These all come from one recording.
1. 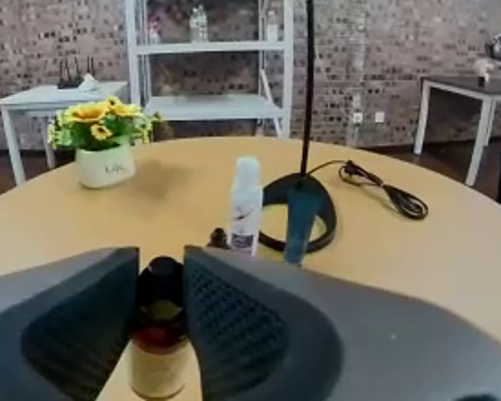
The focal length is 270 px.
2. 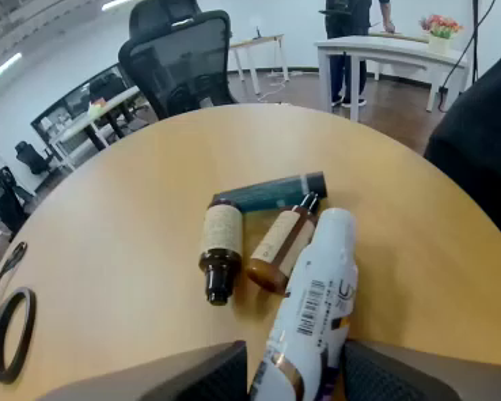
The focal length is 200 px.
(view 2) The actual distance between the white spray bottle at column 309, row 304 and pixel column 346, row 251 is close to 0.04 meters.
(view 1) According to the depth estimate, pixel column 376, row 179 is 0.56 meters from the camera.
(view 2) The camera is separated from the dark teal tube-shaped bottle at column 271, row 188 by 0.18 meters.
